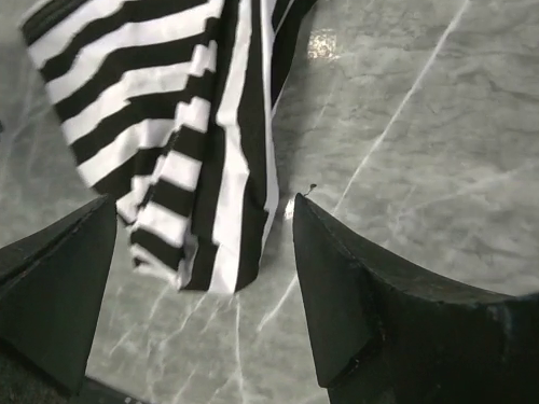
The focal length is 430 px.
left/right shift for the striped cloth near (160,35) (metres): 0.04 left
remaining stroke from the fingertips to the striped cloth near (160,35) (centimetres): 17
